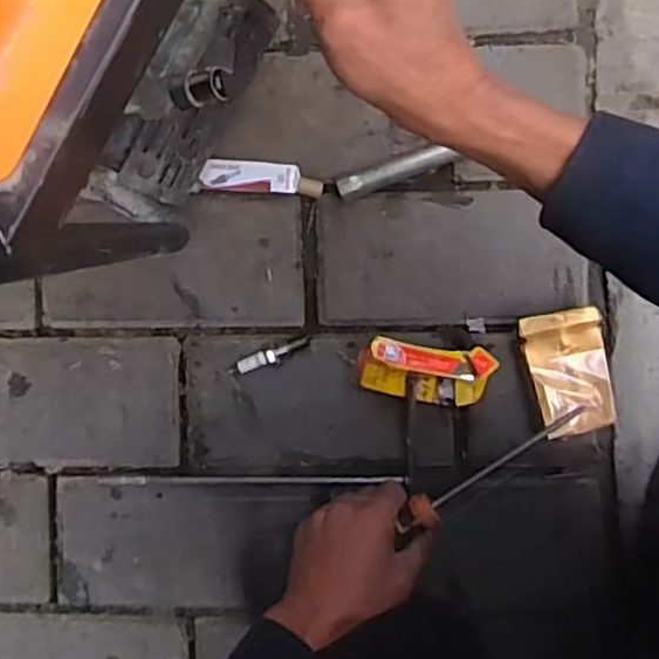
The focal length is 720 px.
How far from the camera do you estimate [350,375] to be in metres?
0.65

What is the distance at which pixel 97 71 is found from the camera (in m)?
0.26

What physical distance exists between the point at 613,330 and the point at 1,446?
565 mm

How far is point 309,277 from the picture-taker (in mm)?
648

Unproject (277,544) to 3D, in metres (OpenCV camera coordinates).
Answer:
(-0.046, 0.185, 0.671)

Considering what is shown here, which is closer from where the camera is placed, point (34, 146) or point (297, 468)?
point (34, 146)

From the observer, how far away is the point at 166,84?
1.299 feet

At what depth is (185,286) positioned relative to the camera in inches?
25.57

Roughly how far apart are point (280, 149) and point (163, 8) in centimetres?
35.7

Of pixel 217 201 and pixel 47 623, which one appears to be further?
pixel 47 623

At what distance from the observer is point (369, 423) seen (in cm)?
65.6

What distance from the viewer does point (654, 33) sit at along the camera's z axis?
59.9 cm

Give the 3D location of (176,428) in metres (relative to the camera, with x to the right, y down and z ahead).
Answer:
(-0.140, 0.087, 0.679)

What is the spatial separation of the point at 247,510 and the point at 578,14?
531mm

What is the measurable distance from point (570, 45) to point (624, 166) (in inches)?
13.64

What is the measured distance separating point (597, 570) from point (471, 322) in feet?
0.80

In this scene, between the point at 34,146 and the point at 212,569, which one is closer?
the point at 34,146

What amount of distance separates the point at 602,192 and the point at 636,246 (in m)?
0.03

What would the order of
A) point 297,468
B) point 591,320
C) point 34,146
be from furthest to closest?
point 297,468
point 591,320
point 34,146

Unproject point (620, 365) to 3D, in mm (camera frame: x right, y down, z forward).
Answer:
(255, 29, 647)

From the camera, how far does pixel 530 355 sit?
24.89 inches

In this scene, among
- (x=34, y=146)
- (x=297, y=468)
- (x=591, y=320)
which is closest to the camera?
(x=34, y=146)

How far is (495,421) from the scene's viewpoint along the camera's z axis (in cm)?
66.1
